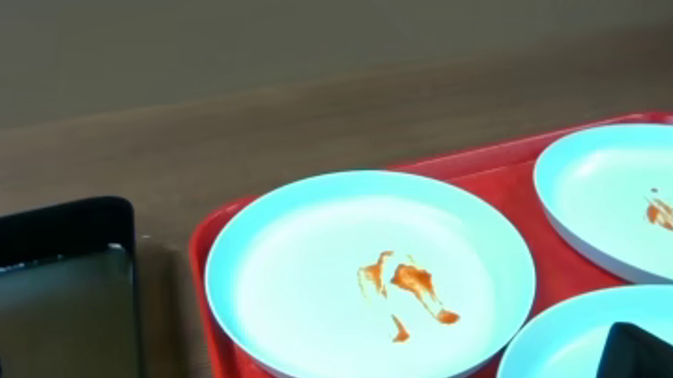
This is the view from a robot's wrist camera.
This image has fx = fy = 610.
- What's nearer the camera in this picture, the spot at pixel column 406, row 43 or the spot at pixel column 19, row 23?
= spot at pixel column 19, row 23
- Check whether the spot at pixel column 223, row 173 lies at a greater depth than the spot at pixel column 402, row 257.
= Yes.
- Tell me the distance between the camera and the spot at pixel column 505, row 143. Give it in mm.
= 473
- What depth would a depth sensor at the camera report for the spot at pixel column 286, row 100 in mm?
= 594
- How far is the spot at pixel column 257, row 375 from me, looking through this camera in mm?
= 314
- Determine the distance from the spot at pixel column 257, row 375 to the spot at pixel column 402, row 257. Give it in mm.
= 117
